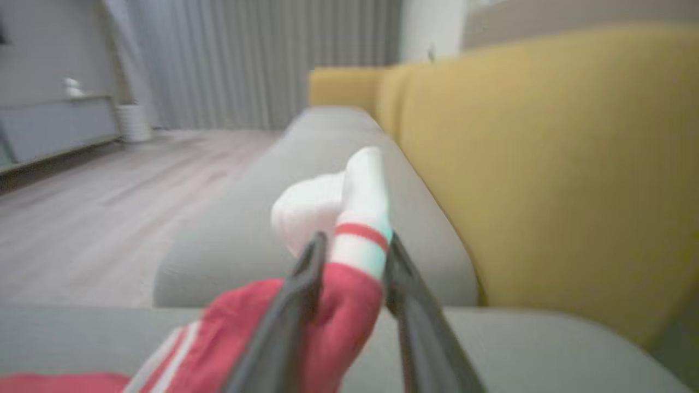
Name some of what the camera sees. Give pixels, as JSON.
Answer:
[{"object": "garment", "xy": [360, 186]}]

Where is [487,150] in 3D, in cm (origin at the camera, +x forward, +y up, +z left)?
(48.3, 12.2, -24.8)

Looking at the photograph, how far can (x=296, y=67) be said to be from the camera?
3038 millimetres

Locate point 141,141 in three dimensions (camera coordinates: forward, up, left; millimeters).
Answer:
(2707, 788, 2146)

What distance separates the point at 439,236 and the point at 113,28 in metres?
3.592

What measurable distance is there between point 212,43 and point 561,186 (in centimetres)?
365.8

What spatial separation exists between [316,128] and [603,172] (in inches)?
47.52

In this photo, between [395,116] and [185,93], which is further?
[185,93]

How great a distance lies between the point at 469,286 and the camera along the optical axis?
1.438ft

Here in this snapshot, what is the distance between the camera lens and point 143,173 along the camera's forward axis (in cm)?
186.1

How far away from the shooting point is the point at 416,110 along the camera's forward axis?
3.420 ft

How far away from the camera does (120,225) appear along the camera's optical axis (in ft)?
3.949

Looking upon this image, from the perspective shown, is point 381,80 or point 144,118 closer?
point 381,80

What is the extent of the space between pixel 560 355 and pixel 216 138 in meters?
3.211

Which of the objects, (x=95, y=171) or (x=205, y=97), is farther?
(x=205, y=97)

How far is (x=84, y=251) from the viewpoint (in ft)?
3.346

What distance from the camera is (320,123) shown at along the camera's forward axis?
148.1 cm

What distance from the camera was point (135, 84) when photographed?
281.3 cm
